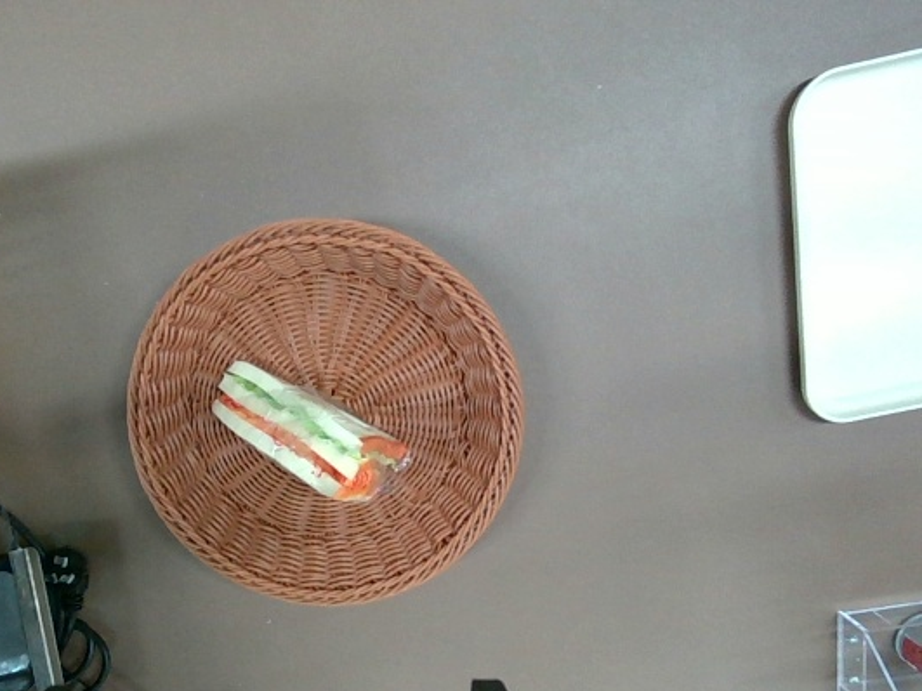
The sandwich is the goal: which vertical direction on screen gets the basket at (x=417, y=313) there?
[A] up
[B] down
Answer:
B
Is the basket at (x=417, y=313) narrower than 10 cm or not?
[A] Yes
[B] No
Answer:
B
